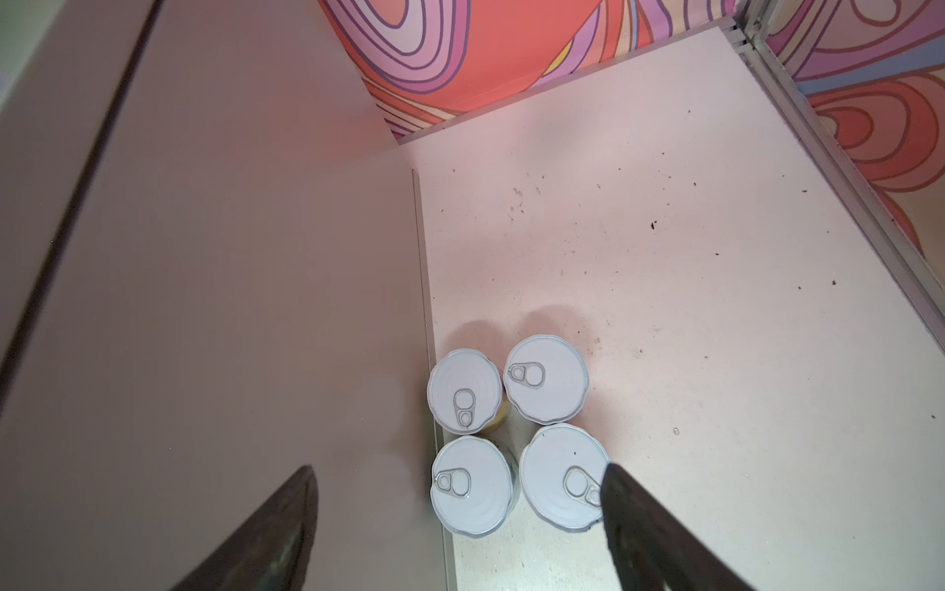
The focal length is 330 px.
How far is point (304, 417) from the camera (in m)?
0.190
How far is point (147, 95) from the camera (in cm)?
13.7
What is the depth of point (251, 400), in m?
0.158
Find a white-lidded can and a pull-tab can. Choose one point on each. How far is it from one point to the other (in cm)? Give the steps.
White-lidded can: pixel (566, 460), depth ≈ 27.3 cm
Pull-tab can: pixel (474, 489), depth ≈ 28.7 cm
Offset across the image ≈ 8.1 cm
Depth offset = 28.7 - 27.3 = 1.4 cm
Total distance = √(offset across the image² + depth offset²) = √(8.1² + 1.4²) = 8.2 cm
